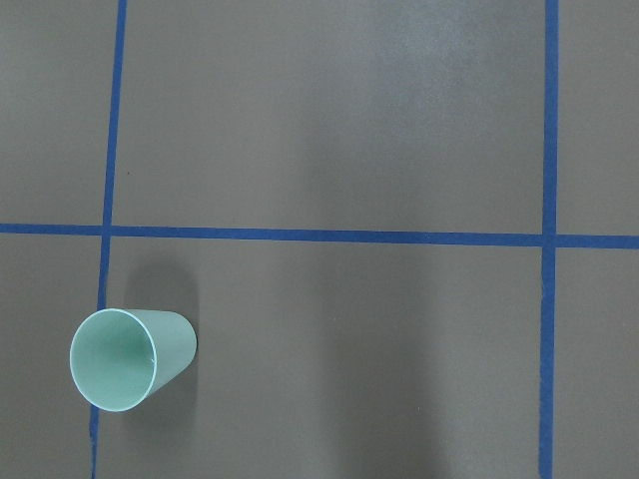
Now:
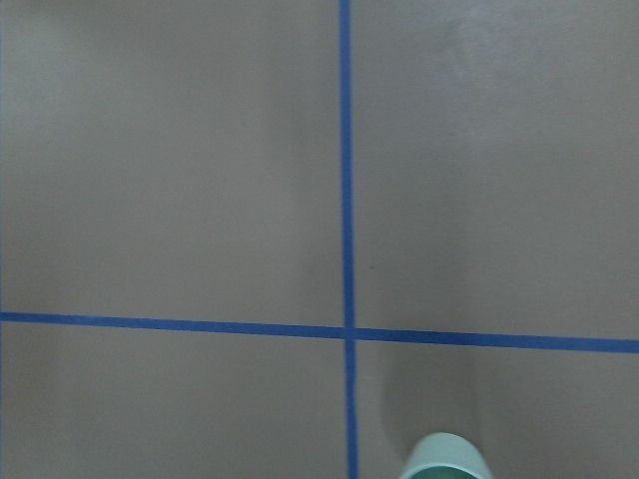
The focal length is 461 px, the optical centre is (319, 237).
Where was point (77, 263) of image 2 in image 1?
out of view
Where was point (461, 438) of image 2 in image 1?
[185, 318]
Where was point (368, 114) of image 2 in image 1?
[134, 42]
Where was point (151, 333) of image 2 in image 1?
out of view
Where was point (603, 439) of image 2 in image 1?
[292, 315]
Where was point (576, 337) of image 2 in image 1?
[277, 230]
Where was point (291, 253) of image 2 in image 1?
[64, 162]
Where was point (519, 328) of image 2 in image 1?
[236, 224]
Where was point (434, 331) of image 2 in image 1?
[171, 227]
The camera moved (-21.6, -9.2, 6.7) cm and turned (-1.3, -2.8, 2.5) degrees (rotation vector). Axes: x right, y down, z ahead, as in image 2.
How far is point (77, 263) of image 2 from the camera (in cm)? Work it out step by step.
Match in image 1: out of view, so can't triangulate
Depth ≈ 47.7 cm
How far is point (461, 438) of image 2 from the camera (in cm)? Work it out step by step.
Match in image 1: (185, 318)
Lens distortion: small
Corrected for the turn = (185, 318) rotated by (1.3, 2.8, -2.5) degrees = (213, 311)
Shift in x = 213 − 461 = -248 px
Pixels from centre = 213 − 319 = -106 px
Depth = (focal length × move right − pixels from centre × move ahead) / shift = (461 × (-21.6) − (-106) × 6.7) / (-248) = (-9957.6 − (-710.2)) / (-248) = -9247.4 / (-248) = 37.3 cm
